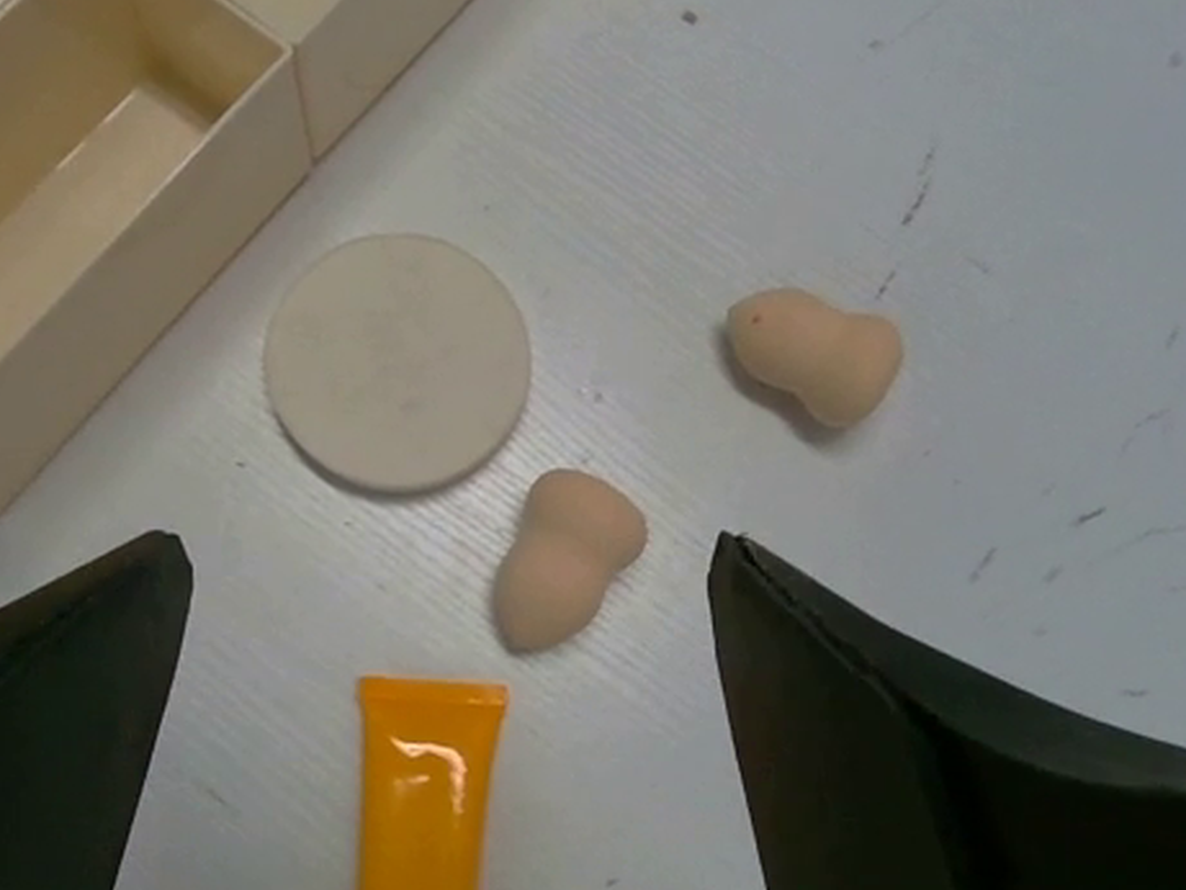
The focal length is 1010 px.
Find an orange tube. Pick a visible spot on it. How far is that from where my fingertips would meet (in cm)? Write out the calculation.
Where the fingertips would meet: at (446, 559), depth ≈ 14.9 cm
Orange tube: at (428, 729), depth ≈ 30.9 cm
Ahead = object depth − fingertip depth = 30.9 − 14.9 = 16.0 cm
Right of the fingertips ≈ -1.2 cm
Down from the fingertips ≈ 7.0 cm
Straight-line distance = √(ahead² + right² + down²) = √(16.0² + (-1.2)² + 7.0²) = 17.5 cm
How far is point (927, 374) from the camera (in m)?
0.358
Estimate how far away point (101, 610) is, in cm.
11.8
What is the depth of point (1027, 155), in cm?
38.2
